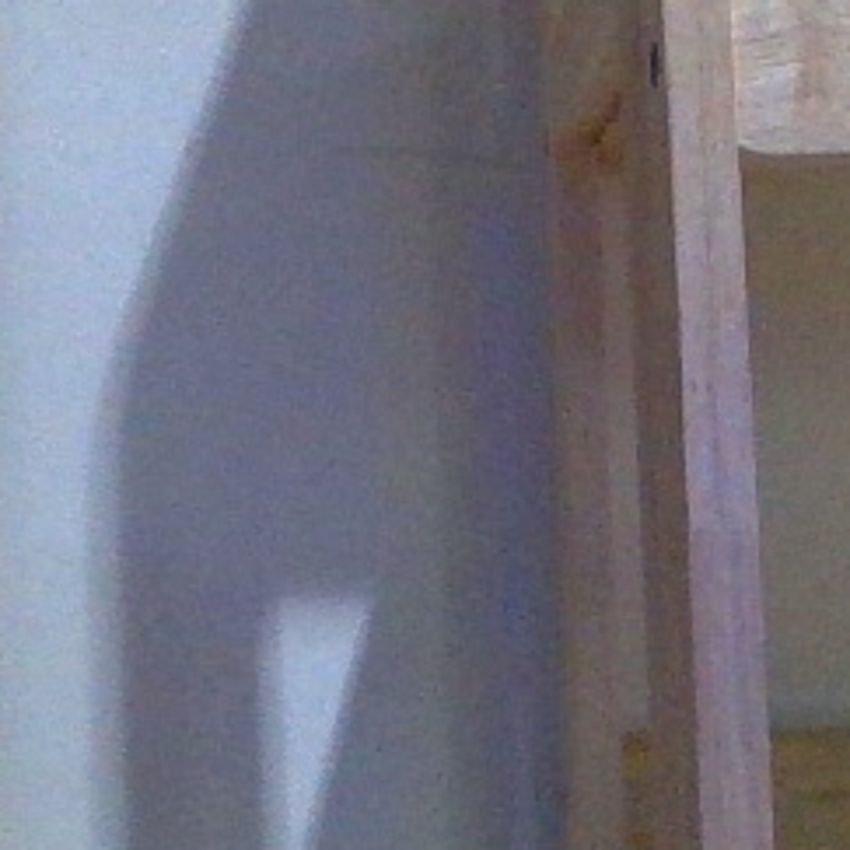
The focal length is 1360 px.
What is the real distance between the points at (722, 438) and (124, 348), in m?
0.440
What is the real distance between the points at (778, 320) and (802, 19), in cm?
7.8
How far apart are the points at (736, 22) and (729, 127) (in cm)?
2.8
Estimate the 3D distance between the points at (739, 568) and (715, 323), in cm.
6.2
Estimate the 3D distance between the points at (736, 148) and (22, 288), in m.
0.417
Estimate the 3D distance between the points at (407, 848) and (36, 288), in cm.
33.3
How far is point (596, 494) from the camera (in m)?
0.580
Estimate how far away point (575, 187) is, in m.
0.584
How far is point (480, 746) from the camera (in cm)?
62.4
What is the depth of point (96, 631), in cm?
65.4
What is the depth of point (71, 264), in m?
0.698
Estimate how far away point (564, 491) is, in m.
0.617
